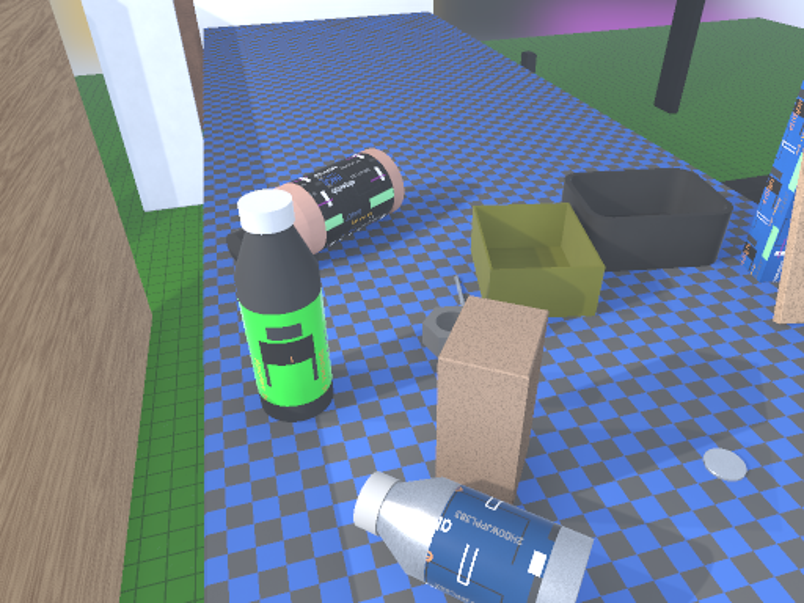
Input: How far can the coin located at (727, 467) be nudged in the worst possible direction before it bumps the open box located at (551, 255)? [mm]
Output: 145 mm
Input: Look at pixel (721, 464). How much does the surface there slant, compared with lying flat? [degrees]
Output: 0°
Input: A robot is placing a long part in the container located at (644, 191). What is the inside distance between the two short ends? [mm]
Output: 120 mm
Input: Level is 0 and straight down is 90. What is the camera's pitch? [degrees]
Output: 35°
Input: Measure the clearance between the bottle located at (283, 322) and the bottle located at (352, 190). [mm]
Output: 120 mm
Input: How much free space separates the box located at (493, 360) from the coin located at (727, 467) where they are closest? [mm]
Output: 105 mm
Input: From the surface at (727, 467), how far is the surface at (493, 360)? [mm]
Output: 184 mm
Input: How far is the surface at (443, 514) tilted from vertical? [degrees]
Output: 76°
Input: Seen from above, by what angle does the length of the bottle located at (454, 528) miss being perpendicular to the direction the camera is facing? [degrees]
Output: 28°
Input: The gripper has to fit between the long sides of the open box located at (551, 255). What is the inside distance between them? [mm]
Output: 85 mm
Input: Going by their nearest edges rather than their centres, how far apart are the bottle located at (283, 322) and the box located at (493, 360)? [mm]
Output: 91 mm
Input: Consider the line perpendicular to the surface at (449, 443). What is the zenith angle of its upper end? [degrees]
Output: 90°
